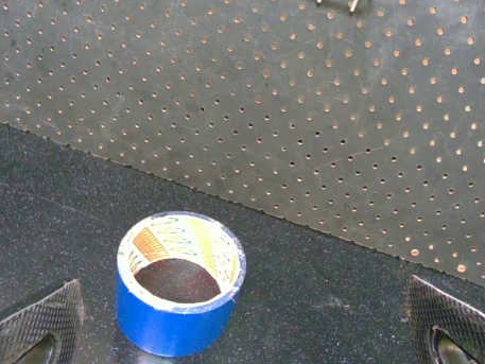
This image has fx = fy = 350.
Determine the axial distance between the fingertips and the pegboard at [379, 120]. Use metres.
0.235 m
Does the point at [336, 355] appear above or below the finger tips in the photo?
below
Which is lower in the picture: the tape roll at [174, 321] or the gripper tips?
the tape roll at [174, 321]
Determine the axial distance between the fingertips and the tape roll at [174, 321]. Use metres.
0.069 m
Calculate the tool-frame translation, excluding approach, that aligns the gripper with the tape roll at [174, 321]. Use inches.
left 1.7 in / down 4.0 in
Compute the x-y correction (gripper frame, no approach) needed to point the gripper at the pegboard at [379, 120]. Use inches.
right 4.7 in / down 1.3 in
